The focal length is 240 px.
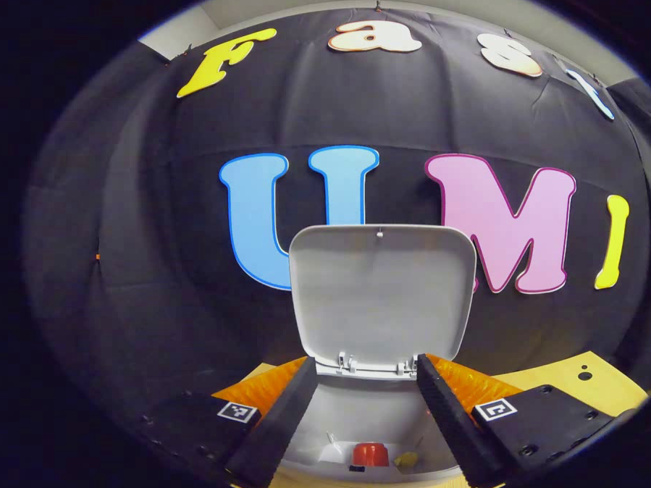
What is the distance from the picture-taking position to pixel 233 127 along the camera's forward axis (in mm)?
444

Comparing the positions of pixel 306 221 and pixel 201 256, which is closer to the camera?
pixel 306 221

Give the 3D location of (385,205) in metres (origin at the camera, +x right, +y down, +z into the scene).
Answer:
(0.107, -0.079, 0.403)

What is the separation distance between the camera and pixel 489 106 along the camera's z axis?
30.2 centimetres

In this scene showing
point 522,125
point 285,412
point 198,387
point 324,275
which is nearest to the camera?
point 285,412

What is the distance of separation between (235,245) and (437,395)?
48.0 centimetres

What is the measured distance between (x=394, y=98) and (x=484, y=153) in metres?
0.215

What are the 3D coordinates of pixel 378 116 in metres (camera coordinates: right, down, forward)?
(0.089, -0.279, 0.375)

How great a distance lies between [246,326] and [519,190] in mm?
730

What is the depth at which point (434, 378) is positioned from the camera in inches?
3.70

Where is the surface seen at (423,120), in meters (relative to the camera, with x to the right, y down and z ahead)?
(0.172, -0.270, 0.353)

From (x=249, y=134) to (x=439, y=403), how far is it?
557mm

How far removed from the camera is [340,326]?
25.5 cm

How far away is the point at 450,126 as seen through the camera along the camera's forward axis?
34.0 cm

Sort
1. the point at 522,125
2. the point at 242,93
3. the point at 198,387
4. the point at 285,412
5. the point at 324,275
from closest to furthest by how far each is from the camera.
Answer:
the point at 285,412 → the point at 324,275 → the point at 522,125 → the point at 242,93 → the point at 198,387

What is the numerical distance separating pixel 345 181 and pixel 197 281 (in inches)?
19.10

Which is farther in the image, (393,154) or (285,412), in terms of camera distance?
(393,154)

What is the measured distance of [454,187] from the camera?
35.8 cm

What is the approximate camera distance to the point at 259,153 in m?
0.436

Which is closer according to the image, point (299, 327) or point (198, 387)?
point (299, 327)

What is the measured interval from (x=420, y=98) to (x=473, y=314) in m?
0.524

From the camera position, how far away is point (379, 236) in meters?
0.218

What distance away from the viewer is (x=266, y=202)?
1.459 feet
